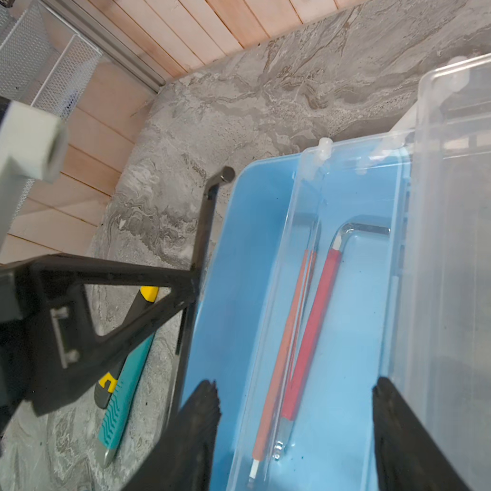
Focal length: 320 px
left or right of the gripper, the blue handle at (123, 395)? Left
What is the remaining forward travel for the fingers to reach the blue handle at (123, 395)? 17.9 cm
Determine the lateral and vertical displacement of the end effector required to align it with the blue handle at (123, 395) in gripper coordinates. Left by 18.7 cm; down by 24.9 cm
